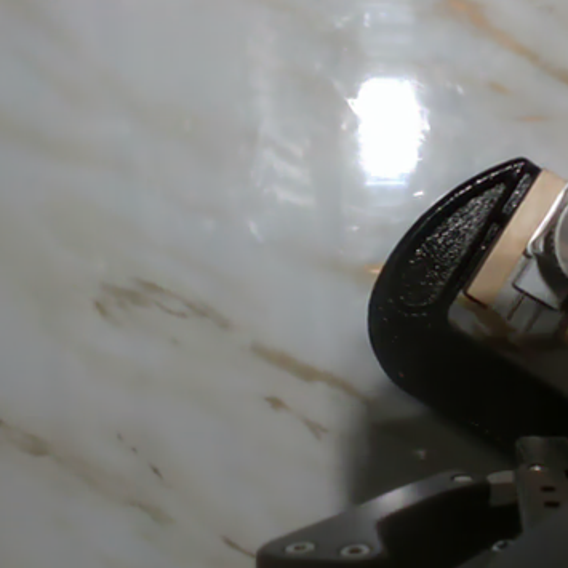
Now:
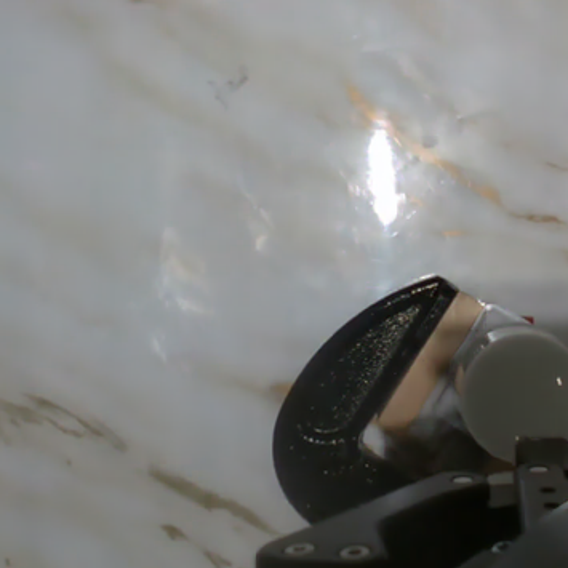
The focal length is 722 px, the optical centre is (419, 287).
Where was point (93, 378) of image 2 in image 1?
[196, 261]
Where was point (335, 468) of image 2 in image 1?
[426, 339]
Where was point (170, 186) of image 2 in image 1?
[263, 76]
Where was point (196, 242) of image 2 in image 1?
[289, 130]
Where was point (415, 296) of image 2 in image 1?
[500, 175]
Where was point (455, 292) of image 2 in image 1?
[539, 170]
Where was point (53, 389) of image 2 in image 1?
[158, 272]
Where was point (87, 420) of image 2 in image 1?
[191, 300]
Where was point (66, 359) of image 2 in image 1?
[169, 243]
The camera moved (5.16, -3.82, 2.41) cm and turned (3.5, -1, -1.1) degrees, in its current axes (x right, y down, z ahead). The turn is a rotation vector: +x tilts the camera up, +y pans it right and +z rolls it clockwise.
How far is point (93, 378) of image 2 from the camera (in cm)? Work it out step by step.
Match in image 1: (196, 261)
Lens distortion: small
Without the rotation = (196, 261) rotated by (-3.5, 1, 1.1) degrees = (210, 301)
Parallax in x = 210 − 93 = 117 px
Pixels from centre = 210 − 419 = -209 px
Depth = (focal length × move right − pixels from centre × move ahead) / parallax = (722 × 5.16 − (-209) × 2.41) / 117 = (3725.52 − (-503.69)) / 117 = 4229.21 / 117 = 36.1 cm
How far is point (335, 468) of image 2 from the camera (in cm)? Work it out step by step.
Match in image 1: (426, 339)
Lens distortion: small
Without the rotation = (426, 339) rotated by (-3.5, 1, 1.1) degrees = (437, 384)
Parallax in x = 437 − 335 = 102 px
Pixels from centre = 437 − 419 = 18 px
Depth = (focal length × move right − pixels from centre × move ahead) / parallax = (722 × 5.16 − 18 × 2.41) / 102 = (3725.52 − 43.38) / 102 = 3682.14 / 102 = 36.1 cm
